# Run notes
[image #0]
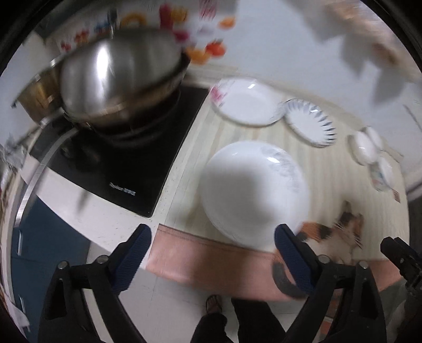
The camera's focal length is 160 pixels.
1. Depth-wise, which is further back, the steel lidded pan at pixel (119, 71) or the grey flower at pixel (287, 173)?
The grey flower.
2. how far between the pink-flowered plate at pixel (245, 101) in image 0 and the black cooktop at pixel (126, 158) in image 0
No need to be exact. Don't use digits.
Thirty-seven centimetres.
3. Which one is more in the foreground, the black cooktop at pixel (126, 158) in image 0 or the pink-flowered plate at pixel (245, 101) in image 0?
The black cooktop.
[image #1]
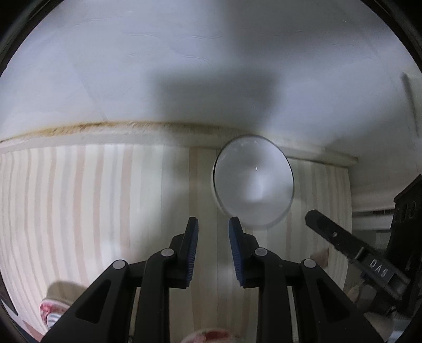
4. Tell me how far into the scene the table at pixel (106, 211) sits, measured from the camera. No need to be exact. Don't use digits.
Nineteen centimetres.
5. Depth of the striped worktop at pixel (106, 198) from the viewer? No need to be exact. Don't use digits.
Nineteen centimetres.
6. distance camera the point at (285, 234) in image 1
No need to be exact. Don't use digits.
Twenty-six centimetres.
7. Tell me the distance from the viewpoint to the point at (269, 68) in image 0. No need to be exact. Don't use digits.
Thirty-nine centimetres.
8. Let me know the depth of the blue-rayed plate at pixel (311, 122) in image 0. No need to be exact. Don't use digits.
Forty-three centimetres.
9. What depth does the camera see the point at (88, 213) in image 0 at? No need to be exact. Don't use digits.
Thirty centimetres.
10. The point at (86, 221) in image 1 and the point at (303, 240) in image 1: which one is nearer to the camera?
The point at (86, 221) in image 1.
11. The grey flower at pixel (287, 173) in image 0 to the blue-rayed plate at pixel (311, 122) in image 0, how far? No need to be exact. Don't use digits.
Twenty-four centimetres.
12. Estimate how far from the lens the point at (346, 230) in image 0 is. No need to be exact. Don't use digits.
Twenty-nine centimetres.
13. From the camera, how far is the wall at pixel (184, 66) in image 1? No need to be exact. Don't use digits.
Eleven centimetres.
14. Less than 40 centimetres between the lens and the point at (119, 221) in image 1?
Yes.
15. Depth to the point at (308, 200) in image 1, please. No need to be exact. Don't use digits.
Twenty-nine centimetres.
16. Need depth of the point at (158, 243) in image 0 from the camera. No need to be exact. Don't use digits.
Twenty-eight centimetres.
